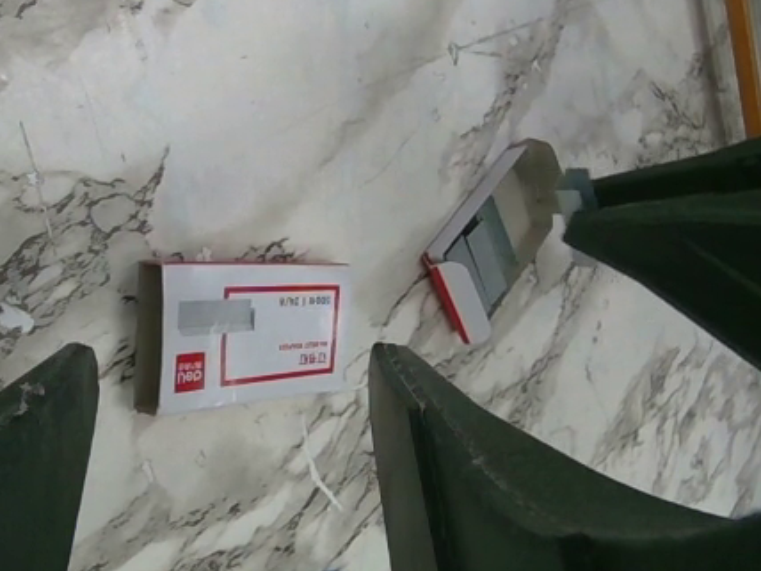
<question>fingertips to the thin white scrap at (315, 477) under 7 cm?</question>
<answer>no</answer>
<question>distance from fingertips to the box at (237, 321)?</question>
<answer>around 5.9 cm</answer>
